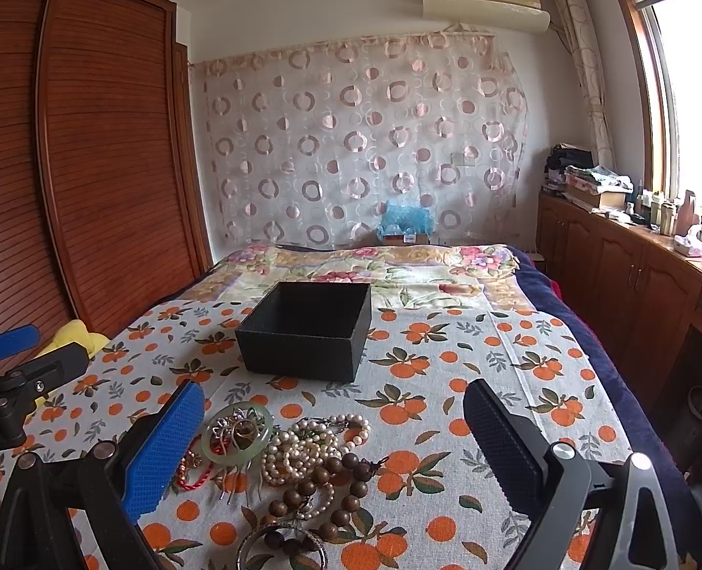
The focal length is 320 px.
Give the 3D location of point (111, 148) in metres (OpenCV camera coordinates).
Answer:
(-0.834, -0.493, 0.812)

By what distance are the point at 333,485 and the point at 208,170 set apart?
2.443 metres

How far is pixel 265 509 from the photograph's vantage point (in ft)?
0.623

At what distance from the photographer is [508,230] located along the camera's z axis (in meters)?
2.057

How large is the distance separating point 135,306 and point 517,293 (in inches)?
56.61

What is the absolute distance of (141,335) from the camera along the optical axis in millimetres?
427

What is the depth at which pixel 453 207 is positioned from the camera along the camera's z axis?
207.5 centimetres

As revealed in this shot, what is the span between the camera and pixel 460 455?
0.227 m

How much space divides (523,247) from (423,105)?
121.1cm

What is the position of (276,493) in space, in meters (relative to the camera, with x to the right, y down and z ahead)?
(-0.056, 0.161, 0.204)

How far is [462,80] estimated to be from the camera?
5.611ft

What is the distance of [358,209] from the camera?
2181 mm

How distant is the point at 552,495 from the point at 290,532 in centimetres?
20.0

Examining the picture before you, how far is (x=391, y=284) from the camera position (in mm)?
1223

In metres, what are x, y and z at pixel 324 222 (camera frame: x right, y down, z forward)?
(-0.187, -0.448, 2.238)

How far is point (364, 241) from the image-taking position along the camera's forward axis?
2261 mm

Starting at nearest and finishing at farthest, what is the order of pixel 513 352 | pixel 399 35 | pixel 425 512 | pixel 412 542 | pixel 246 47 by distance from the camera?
pixel 412 542
pixel 425 512
pixel 513 352
pixel 399 35
pixel 246 47

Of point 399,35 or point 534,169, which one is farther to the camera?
point 534,169

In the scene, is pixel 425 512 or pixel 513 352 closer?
pixel 425 512

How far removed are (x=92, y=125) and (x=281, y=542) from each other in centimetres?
120.8

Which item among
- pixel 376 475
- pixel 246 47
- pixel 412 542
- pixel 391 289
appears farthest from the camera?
pixel 246 47

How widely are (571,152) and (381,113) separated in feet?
4.272

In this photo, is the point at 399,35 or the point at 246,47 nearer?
the point at 399,35
